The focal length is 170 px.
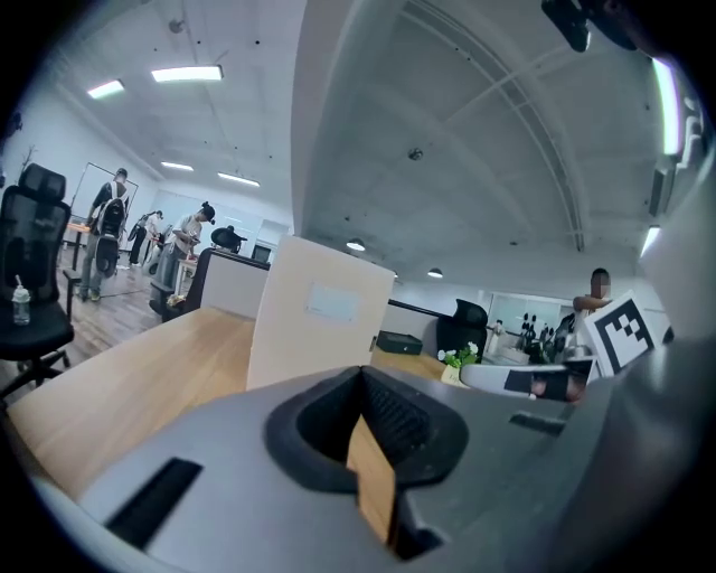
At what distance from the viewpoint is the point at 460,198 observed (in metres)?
3.085

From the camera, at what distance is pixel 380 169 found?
297.7cm

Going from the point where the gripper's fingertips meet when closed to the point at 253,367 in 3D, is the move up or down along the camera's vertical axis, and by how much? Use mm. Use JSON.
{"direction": "down", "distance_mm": 103}

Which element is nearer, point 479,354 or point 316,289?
point 316,289

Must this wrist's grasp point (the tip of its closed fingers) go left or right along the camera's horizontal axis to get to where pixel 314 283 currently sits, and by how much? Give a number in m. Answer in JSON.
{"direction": "left", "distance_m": 0.085}

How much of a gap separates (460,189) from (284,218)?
4.684 meters

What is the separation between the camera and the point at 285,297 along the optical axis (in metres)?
0.271

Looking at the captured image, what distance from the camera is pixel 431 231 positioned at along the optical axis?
462.9cm

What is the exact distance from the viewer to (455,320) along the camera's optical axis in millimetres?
1044

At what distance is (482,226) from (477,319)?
385.9 centimetres

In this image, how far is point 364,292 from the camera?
324 mm

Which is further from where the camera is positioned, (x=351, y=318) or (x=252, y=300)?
(x=252, y=300)

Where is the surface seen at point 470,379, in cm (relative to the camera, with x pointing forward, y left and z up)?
(10.4, -8.4, -7.3)

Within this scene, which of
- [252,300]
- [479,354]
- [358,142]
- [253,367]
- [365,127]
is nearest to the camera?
[253,367]

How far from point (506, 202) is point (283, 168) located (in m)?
5.198

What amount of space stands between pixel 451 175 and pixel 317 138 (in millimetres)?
2577

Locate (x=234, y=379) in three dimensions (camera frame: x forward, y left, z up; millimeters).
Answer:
(282, 266, -207)

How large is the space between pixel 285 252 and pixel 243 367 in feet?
1.023

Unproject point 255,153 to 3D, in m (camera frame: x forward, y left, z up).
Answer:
(3.109, 2.516, 3.154)

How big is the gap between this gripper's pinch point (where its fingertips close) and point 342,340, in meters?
0.218

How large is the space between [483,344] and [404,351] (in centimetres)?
74.6

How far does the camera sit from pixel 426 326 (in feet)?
3.485

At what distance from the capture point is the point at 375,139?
2.301 metres

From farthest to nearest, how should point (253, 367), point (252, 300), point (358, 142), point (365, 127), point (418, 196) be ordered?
point (418, 196) → point (358, 142) → point (365, 127) → point (252, 300) → point (253, 367)

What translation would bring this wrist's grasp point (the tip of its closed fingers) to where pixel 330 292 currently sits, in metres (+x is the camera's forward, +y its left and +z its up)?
(0.189, 0.059, 0.037)

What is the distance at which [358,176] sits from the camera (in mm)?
3301

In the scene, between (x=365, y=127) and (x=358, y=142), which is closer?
(x=365, y=127)
